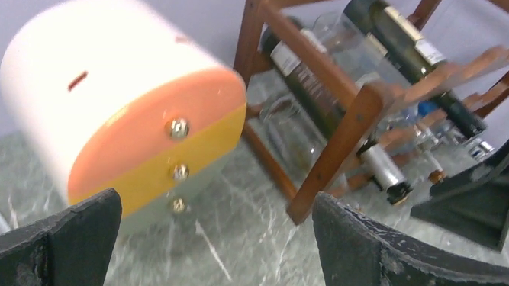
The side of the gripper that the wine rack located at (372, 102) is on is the right.
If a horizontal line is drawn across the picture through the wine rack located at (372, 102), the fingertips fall below it.
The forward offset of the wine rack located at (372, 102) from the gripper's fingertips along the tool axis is 0.154 m.
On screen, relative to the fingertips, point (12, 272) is lower.
